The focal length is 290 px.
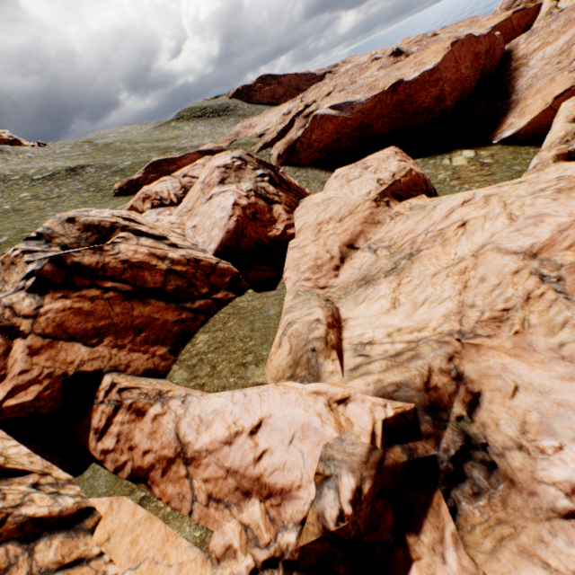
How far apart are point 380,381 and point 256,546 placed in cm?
672

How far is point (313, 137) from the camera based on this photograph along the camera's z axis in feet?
120

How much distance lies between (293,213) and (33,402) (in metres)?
20.1

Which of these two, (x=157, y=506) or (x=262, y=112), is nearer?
(x=157, y=506)

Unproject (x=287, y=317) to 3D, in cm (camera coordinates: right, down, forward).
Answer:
(2, 159, 1516)

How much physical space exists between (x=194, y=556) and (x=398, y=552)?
259 inches

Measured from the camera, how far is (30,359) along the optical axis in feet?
43.1

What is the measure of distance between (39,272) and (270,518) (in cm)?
1604

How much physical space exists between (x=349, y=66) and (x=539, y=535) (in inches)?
3824

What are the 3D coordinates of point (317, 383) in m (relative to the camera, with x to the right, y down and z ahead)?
(1.24, 3.94, 11.83)

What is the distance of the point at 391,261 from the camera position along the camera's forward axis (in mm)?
16984

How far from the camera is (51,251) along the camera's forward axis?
1709cm

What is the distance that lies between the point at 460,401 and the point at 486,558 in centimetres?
426

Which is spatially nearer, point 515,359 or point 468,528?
point 468,528

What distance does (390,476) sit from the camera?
356 inches

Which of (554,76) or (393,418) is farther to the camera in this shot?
(554,76)

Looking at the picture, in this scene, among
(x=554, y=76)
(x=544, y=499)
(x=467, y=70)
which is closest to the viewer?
(x=544, y=499)

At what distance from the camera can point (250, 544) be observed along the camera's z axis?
9.12m

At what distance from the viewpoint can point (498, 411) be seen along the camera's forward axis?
994 centimetres

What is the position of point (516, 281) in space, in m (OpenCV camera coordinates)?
(9.29, -0.24, 11.68)

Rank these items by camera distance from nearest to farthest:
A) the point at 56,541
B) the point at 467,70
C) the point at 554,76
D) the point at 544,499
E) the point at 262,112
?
the point at 544,499, the point at 56,541, the point at 554,76, the point at 467,70, the point at 262,112

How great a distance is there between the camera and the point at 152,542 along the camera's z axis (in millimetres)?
9906

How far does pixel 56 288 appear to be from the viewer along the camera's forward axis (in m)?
15.1
